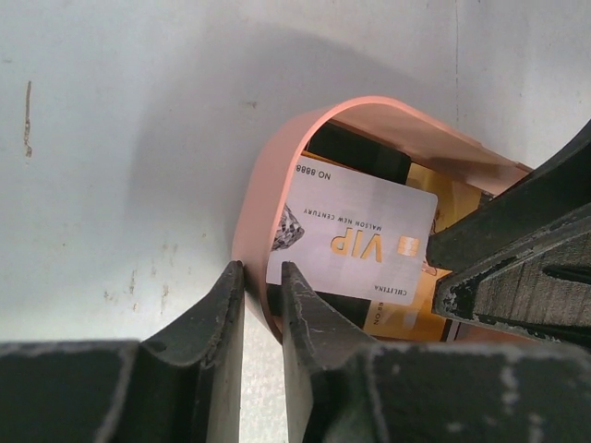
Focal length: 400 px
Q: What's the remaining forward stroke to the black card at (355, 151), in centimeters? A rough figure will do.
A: Approximately 5 cm.
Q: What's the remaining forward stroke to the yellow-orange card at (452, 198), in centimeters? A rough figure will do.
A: Approximately 5 cm.
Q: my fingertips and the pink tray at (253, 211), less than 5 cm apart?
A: Yes
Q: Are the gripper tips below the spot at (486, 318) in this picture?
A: No.
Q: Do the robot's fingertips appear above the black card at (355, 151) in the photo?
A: No.
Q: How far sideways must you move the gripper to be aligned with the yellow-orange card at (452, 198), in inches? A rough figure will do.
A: 4 in to the right, roughly.
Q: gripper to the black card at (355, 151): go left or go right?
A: The answer is right.
